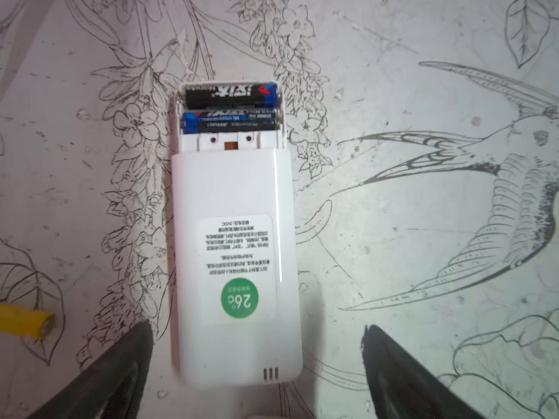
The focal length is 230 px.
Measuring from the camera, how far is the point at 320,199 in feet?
0.408

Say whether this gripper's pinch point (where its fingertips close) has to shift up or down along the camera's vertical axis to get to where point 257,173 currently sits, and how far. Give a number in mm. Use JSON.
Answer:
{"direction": "up", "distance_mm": 64}

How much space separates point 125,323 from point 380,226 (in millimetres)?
135

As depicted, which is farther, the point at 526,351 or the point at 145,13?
the point at 526,351

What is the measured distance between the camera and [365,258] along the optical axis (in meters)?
0.127

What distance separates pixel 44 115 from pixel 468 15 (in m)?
0.232

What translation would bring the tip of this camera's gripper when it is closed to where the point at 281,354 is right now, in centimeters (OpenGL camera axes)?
(1.1, -0.9, -0.7)

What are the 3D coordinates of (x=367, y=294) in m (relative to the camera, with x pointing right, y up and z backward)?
(0.044, -0.040, -0.126)

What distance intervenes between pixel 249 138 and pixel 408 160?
0.086 meters

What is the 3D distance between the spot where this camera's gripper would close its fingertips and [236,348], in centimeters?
1.1

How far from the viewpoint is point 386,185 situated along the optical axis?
13.0cm

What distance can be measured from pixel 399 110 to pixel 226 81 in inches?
3.66

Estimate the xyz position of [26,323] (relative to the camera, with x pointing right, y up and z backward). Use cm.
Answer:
(-11.2, -4.7, -9.3)

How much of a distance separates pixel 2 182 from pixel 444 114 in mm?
229

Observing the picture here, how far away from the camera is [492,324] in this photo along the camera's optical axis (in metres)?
0.135

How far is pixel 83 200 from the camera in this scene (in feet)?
0.349

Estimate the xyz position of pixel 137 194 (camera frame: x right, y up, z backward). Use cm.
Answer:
(-7.1, 0.7, -11.1)

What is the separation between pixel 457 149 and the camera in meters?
0.137

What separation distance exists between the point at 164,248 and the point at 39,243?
0.194 feet

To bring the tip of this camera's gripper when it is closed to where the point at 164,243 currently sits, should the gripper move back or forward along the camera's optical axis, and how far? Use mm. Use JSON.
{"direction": "forward", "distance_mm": 17}

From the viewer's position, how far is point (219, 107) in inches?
4.10

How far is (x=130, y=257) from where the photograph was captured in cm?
10.9

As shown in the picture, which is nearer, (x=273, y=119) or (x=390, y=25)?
(x=273, y=119)

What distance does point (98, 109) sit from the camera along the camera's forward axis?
0.109 meters
